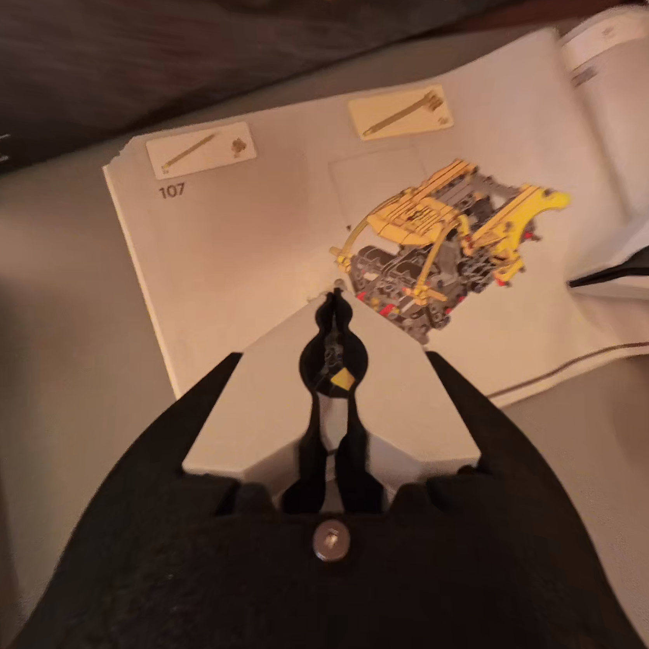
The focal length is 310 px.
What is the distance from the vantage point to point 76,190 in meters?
0.167

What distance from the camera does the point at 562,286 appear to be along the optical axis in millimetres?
174

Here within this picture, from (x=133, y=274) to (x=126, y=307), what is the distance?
0.017 metres

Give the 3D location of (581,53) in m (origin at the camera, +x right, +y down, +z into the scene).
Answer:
(0.152, -0.160, 0.176)

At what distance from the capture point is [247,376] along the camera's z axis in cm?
8.8

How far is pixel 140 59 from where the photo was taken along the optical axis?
0.454 feet

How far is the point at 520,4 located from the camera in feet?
0.651

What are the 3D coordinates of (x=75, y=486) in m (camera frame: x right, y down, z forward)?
(-0.116, 0.076, 0.154)

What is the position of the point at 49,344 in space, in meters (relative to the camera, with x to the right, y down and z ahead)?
(-0.133, 0.010, 0.159)

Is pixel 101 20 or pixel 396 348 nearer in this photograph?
pixel 396 348

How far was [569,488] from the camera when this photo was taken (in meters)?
0.168

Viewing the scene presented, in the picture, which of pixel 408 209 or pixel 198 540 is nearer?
pixel 198 540

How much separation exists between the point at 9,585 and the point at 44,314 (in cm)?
12.3

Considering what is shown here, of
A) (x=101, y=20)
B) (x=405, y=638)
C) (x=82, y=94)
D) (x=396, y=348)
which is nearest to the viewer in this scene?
(x=405, y=638)

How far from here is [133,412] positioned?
15.8 centimetres

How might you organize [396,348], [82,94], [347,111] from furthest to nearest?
[347,111], [82,94], [396,348]

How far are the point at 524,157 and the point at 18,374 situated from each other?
293 mm

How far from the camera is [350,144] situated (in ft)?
0.579

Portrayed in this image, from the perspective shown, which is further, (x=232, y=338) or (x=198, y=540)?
(x=232, y=338)

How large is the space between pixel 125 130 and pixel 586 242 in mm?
262

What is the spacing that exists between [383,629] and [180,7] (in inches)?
7.82

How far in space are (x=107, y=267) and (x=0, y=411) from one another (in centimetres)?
8.2

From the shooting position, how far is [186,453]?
0.068 m
